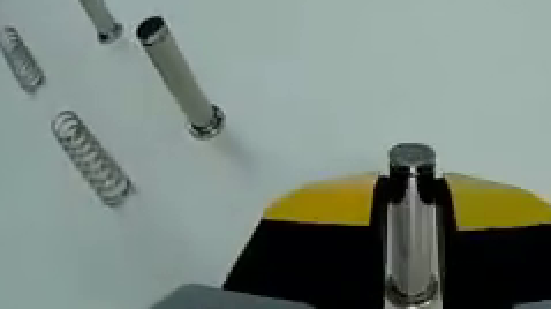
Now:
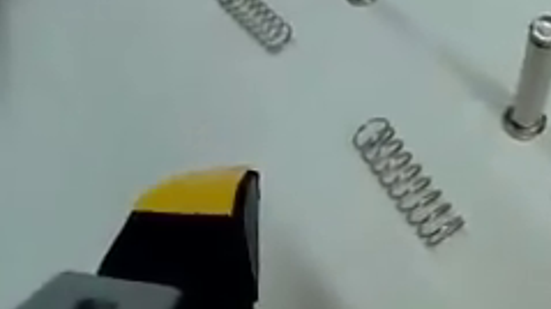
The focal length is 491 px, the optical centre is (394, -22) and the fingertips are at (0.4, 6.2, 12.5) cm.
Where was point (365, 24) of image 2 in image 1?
[208, 161]
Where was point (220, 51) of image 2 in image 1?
[65, 205]
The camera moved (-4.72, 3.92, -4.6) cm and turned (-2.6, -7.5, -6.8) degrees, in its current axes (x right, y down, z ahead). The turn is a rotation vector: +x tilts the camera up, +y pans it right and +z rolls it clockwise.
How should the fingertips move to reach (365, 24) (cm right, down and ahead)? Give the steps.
In image 1: (208, 161)
Lens distortion: too large to triangulate
Depth ≈ 24.2 cm
Right of the camera = (x − centre x) × depth ÷ focal length = (365 − 394) × 24.2 ÷ 491 = -1.4 cm
Down from the camera = (y − centre y) × depth ÷ focal length = (24 − (-22)) × 24.2 ÷ 491 = 2.3 cm
Offset = (right, down, depth) − fingertips = (-1.4, 2.3, 24.2) − (0.4, 6.2, 12.5) = (-1.8, -3.9, 11.7) cm
Between the fingers? no
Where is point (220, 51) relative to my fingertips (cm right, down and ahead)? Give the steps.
In image 1: (65, 205)
Lens distortion: too large to triangulate
Depth ≈ 23.0 cm
Right of the camera ≈ -8.6 cm
Down from the camera ≈ 3.7 cm
Offset = (right, down, depth) − fingertips = (-8.6, 3.7, 23.0) − (0.4, 6.2, 12.5) = (-9.0, -2.5, 10.5) cm
Between the fingers? no
